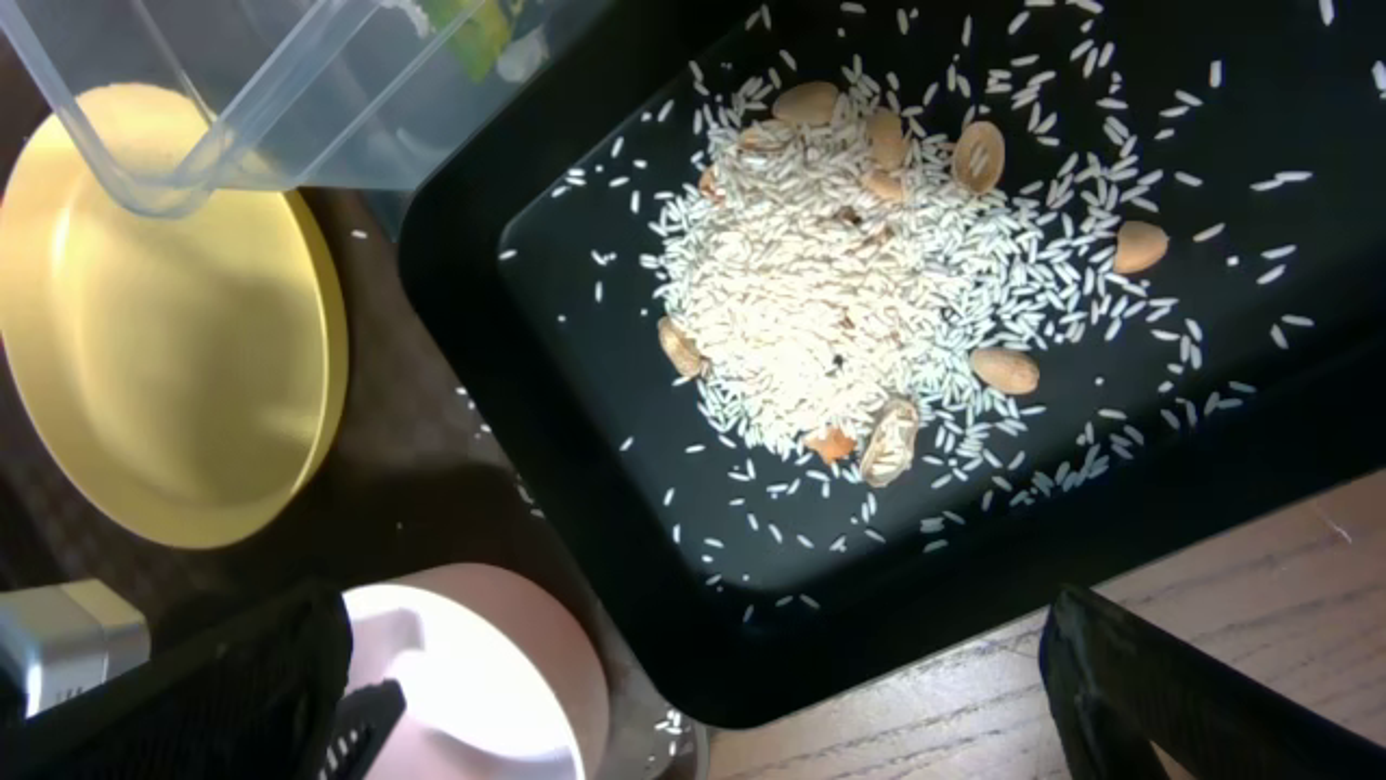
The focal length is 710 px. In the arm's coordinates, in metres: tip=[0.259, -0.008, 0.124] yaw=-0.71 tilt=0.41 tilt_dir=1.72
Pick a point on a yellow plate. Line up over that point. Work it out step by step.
Yellow plate: pixel (176, 317)
Spot straight below the gripper: (822, 436)
Offset right in the picture ≈ -0.276 m
Offset up in the picture ≈ 0.030 m
Picture right, in the arm's axes = (cos(yaw), sin(yaw)) = (cos(-0.71), sin(-0.71)) = (0.758, -0.652)
Picture up, in the arm's axes = (-sin(yaw), cos(yaw)) = (0.652, 0.758)
Move = offset right * picture right + offset up * picture up = -0.276 * (0.758, -0.652) + 0.030 * (0.652, 0.758) = (-0.190, 0.203) m
Target = tip + move = (0.259, -0.008) + (-0.190, 0.203) = (0.069, 0.195) m
Length of the move = sqrt((-0.190)^2 + 0.203^2) = 0.278 m
Lined up already (within 0.02 m)? 0.278 >= 0.02, so no
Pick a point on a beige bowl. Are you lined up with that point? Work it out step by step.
Beige bowl: pixel (464, 724)
Spot straight below the gripper: (822, 436)
Offset right in the picture ≈ -0.138 m
Offset up in the picture ≈ -0.131 m
Picture right, in the arm's axes = (cos(yaw), sin(yaw)) = (cos(-0.71), sin(-0.71)) = (0.758, -0.652)
Picture up, in the arm's axes = (-sin(yaw), cos(yaw)) = (0.652, 0.758)
Move = offset right * picture right + offset up * picture up = -0.138 * (0.758, -0.652) + (-0.131) * (0.652, 0.758) = (-0.190, -0.009) m
Target = tip + move = (0.259, -0.008) + (-0.190, -0.009) = (0.069, -0.017) m
Length of the move = sqrt((-0.190)^2 + (-0.009)^2) = 0.190 m
Lined up (within 0.02 m)? 0.190 >= 0.02, so no
